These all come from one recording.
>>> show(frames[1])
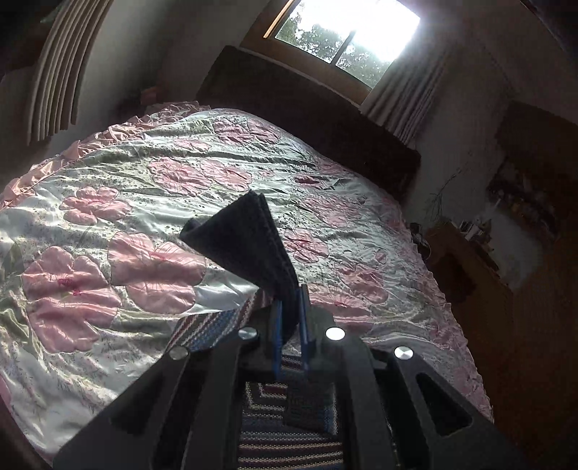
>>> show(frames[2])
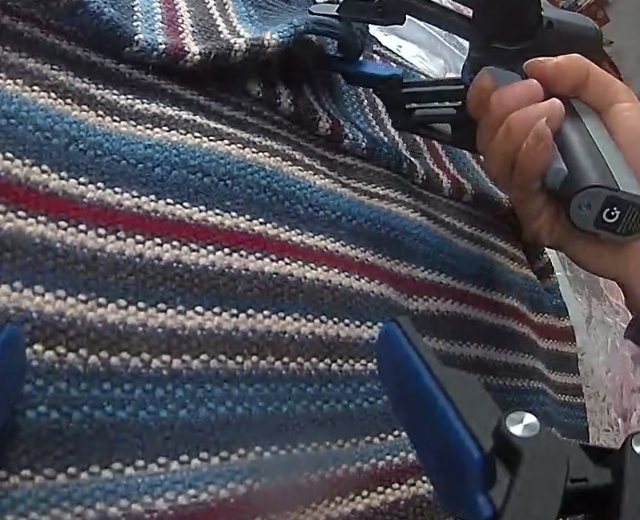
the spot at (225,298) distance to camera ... 0.18 meters
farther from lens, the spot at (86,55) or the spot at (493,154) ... the spot at (493,154)
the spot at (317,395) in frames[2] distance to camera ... 0.19 meters
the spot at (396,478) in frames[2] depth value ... 0.19 meters
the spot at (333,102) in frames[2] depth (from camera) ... 0.33 meters
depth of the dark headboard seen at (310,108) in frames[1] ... 1.37 meters
